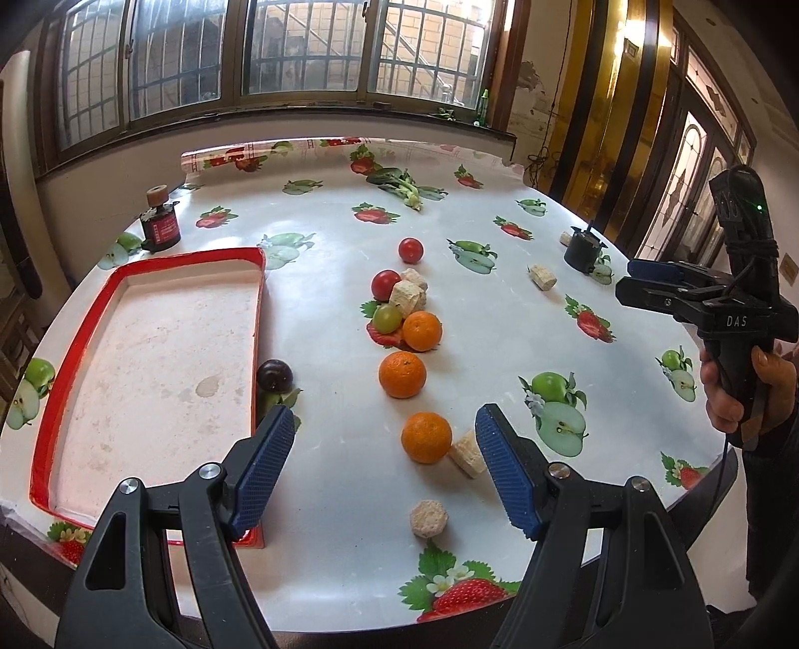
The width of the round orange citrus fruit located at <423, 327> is 34 millimetres.
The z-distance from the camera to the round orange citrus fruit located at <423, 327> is 263 millimetres.
